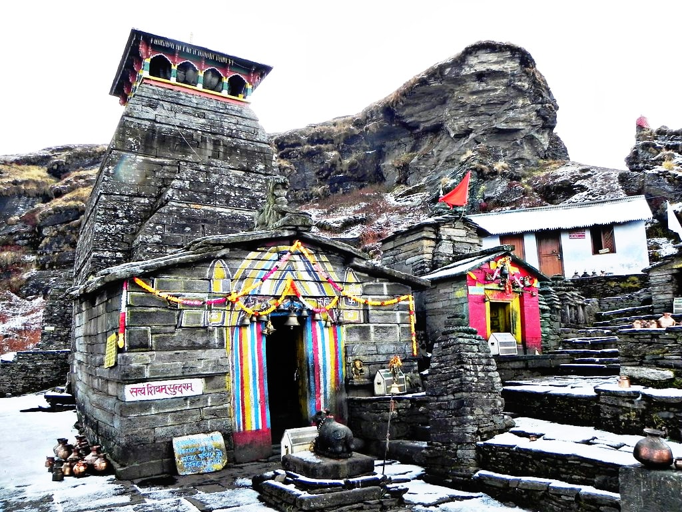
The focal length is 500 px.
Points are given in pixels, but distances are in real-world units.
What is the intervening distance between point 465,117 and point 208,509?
4405cm

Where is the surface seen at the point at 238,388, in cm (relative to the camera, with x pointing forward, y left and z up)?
(994, 206, -265)

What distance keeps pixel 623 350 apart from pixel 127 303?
865cm

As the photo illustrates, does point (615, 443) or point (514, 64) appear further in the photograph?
point (514, 64)

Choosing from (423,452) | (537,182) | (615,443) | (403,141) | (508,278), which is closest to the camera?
(615,443)

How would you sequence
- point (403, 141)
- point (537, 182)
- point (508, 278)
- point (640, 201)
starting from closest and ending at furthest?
point (508, 278), point (640, 201), point (537, 182), point (403, 141)

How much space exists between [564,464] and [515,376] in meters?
5.25

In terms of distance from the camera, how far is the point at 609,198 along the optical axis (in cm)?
3178

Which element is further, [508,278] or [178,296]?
[508,278]

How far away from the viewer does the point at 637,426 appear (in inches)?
290

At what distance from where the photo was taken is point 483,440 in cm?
787

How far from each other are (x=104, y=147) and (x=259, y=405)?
48314 millimetres

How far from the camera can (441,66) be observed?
47.0m

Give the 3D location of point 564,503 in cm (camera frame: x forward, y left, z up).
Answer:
(632, -285, -315)

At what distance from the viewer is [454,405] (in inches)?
320

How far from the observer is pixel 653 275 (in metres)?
18.2

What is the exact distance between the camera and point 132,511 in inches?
265

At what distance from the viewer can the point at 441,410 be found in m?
8.37

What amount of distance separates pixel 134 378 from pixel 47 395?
11.0 m

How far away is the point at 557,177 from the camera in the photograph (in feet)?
126

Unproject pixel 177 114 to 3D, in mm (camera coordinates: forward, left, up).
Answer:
(16484, 5437, 4706)

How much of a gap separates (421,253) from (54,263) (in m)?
31.9
